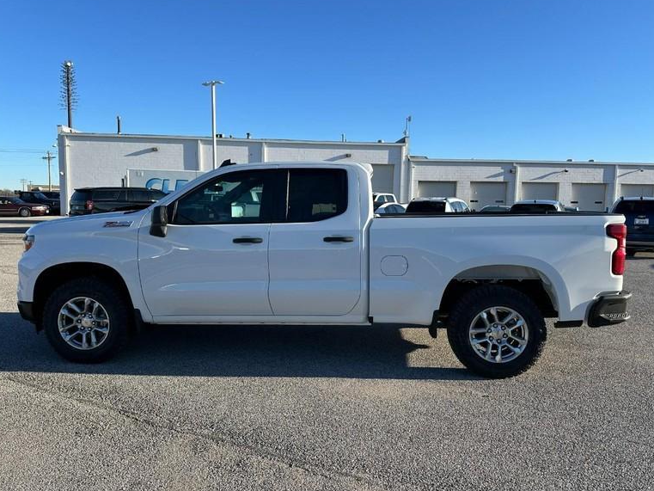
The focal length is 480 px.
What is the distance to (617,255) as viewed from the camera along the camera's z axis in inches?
169

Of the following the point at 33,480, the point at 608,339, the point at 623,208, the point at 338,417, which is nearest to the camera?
the point at 33,480

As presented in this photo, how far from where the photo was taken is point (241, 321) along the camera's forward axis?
4644mm

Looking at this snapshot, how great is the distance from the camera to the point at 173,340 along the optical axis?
18.3ft

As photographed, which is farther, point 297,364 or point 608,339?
point 608,339

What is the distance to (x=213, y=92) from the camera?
28510mm

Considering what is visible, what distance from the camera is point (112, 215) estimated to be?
4783mm

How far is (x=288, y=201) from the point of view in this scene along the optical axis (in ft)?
15.1

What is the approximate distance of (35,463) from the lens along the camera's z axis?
3.03 m

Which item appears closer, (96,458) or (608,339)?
(96,458)

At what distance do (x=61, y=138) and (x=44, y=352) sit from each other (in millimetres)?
31541

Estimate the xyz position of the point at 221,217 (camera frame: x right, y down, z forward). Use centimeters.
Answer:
(-102, -27, 464)

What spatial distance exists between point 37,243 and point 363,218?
125 inches

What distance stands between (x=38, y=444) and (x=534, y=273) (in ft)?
13.8

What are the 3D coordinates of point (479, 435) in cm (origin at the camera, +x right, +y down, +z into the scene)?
(108, 135, 340)

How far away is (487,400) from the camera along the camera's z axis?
398 cm

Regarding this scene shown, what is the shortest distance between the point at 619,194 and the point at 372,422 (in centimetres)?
3972

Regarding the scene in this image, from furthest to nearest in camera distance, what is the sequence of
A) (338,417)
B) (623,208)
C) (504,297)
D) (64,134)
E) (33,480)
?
1. (64,134)
2. (623,208)
3. (504,297)
4. (338,417)
5. (33,480)

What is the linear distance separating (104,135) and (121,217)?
3081 cm

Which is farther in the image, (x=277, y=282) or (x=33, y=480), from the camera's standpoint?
(x=277, y=282)

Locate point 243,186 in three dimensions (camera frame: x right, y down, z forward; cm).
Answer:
(-81, -58, 467)

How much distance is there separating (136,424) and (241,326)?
2632mm

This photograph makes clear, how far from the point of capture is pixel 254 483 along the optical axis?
2.83 m
